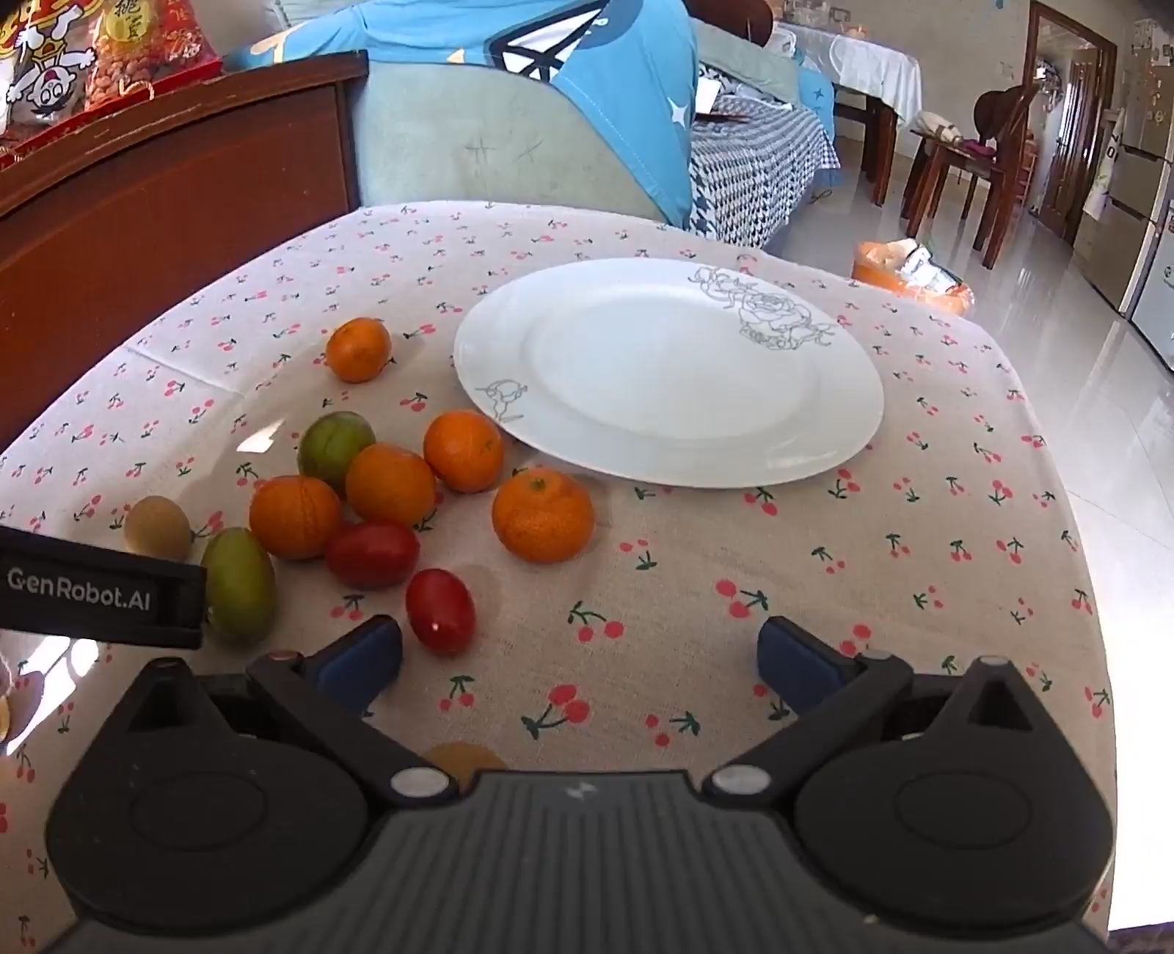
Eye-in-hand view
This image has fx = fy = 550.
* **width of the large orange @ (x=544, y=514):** 3 centimeters
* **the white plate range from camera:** 25 centimeters
